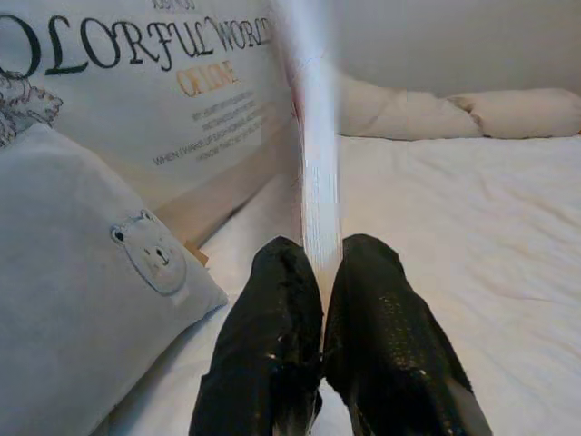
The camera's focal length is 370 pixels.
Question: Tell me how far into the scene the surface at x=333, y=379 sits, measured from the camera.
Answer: 72 millimeters from the camera.

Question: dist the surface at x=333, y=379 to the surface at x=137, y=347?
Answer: Close to 276 millimeters.

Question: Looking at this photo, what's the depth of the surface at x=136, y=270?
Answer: About 312 millimeters.

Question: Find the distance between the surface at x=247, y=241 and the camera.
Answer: The surface at x=247, y=241 sits about 555 millimeters away.

